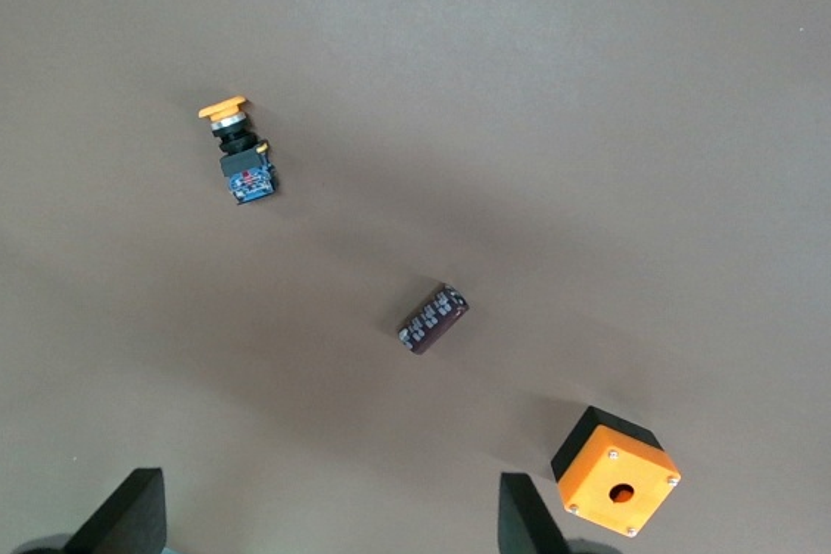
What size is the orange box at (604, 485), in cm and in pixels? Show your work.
True span ≈ 10.1 cm
Edge pixels: (583, 517), (644, 429)
Span in the image = √((644 - 583)² + (517 - 429)²) = 107 px
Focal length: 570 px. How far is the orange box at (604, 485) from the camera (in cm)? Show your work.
Distance from the camera = focal length × true span / span in the image = 570 × 10.1 / 107 = 53.8 cm
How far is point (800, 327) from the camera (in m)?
0.499
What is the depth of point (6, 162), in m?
0.496
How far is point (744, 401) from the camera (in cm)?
52.7
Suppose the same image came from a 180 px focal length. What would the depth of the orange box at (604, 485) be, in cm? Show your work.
Distance from the camera = focal length × true span / span in the image = 180 × 10.1 / 107 = 17.0 cm
